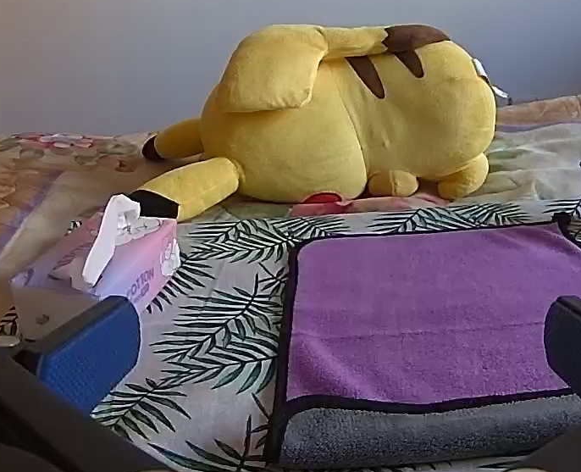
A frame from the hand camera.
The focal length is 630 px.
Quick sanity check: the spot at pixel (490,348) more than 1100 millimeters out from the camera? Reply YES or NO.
NO
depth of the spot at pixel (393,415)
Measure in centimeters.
The camera is 36.5 centimeters from the spot at pixel (393,415).
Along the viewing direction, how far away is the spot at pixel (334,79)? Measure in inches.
30.2 inches, roughly.
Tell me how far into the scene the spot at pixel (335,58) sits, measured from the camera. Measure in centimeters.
The depth is 77.5 centimeters.
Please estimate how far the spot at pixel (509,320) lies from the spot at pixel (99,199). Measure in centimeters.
About 56.2 centimeters.
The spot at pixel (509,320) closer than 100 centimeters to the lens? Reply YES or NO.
YES
